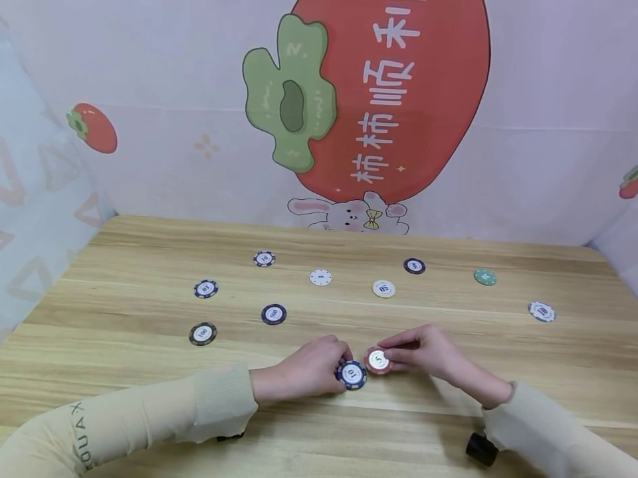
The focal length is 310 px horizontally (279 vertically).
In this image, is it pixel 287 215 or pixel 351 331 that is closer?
pixel 351 331

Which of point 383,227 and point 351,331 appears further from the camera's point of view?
point 383,227

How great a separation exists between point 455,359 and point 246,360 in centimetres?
27.5

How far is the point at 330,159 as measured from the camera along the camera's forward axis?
52.4 centimetres

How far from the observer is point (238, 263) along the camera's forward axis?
574 millimetres

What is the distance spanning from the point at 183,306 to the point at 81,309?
15.8 cm

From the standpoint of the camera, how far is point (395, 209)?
598 mm

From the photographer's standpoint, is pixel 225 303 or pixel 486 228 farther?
pixel 486 228

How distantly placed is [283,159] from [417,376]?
42.3cm

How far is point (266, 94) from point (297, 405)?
18.91 inches

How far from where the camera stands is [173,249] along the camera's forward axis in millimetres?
590

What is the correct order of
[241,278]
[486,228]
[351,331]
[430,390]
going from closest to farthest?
[430,390] < [351,331] < [241,278] < [486,228]

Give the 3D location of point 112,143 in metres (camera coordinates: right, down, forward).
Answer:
(-0.348, -0.180, 0.527)

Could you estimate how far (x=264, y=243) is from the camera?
2.004 feet

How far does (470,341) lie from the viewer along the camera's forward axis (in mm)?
482

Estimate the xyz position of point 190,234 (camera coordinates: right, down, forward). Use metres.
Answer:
(-0.253, -0.010, 0.615)

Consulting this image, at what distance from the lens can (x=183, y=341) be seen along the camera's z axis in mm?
461

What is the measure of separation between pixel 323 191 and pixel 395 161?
139 millimetres

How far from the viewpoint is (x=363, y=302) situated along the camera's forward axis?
522 millimetres

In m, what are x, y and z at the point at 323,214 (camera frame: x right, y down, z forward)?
(0.010, -0.054, 0.621)

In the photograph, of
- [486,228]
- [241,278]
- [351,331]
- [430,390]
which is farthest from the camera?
[486,228]

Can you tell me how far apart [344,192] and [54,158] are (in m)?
0.491

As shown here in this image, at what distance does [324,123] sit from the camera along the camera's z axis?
474 millimetres
